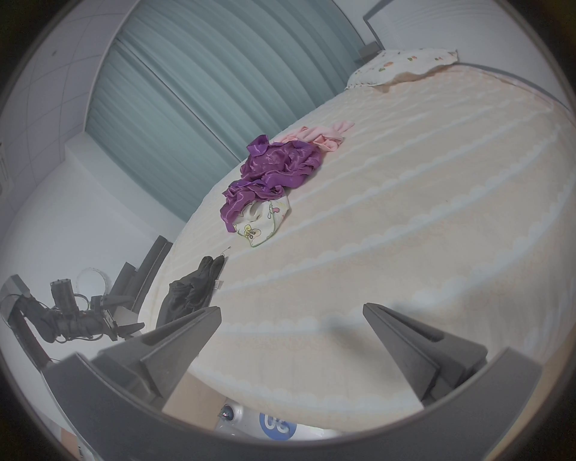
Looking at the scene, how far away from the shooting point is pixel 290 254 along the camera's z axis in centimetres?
23.3

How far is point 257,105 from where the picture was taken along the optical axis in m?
1.215

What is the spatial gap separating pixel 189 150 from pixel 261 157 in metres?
1.721

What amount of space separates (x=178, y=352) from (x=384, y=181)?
0.272 m

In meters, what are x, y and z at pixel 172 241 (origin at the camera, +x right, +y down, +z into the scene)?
(-1.871, 0.164, 2.169)

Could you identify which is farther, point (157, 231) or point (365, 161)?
point (157, 231)

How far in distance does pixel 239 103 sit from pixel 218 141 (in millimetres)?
478

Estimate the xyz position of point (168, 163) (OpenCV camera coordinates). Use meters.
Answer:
(-1.560, -0.886, 1.633)

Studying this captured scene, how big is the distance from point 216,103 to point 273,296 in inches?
70.69

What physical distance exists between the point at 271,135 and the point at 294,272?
160.0 cm

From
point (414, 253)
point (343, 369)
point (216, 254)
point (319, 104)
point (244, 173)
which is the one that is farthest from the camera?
point (319, 104)

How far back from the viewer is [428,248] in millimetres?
117

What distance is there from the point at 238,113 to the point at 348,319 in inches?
69.55

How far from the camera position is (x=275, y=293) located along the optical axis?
0.664 feet

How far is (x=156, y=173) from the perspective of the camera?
1.728 metres

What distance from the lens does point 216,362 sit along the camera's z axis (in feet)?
0.585

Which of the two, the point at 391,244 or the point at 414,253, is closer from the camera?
the point at 414,253

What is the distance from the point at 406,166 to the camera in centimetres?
18.6

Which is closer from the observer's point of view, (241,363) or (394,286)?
(394,286)

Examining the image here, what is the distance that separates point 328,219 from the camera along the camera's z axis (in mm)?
227

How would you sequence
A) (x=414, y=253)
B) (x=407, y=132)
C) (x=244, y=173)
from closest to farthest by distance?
(x=414, y=253) < (x=407, y=132) < (x=244, y=173)

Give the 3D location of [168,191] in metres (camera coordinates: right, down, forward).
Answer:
(-1.804, -0.591, 1.962)

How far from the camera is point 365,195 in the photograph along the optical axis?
0.208 m
